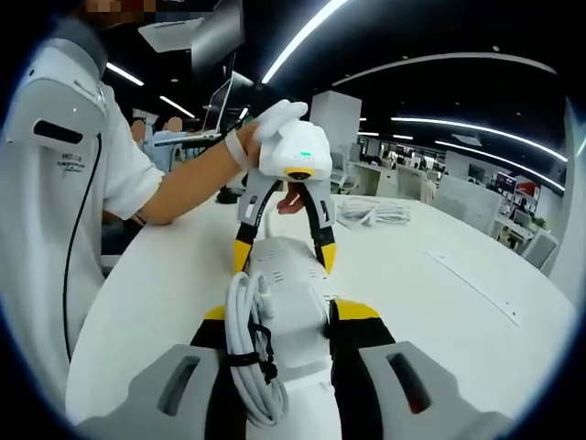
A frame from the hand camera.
Question: Tell me the distance between the camera and the surface at [174, 228].
Answer: 32.6 cm

Question: How far are the surface at [427, 141] and the surface at [389, 291] from each other?
Answer: 552.2 cm

Question: Can you tell me which is farther away, the surface at [443, 144] or the surface at [211, 155]?
Answer: The surface at [443, 144]

